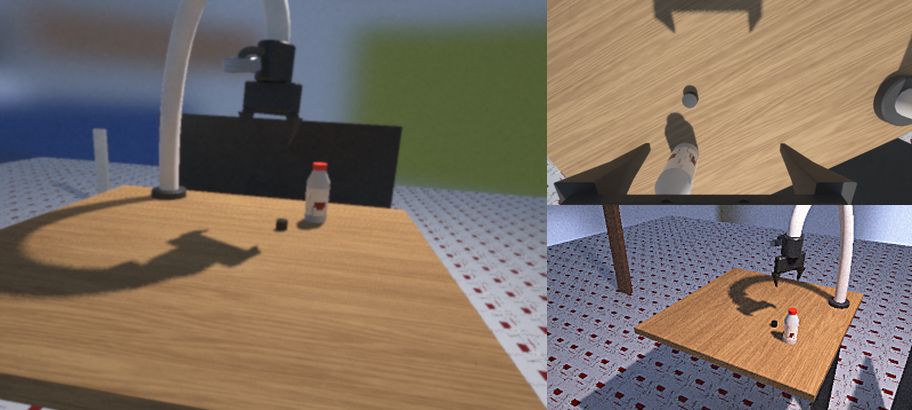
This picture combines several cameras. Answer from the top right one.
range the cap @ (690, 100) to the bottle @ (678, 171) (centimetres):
11
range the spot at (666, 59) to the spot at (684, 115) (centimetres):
10
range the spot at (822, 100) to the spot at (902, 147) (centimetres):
53
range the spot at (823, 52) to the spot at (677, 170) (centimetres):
30
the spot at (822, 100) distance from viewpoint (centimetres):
31
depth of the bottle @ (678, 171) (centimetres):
25
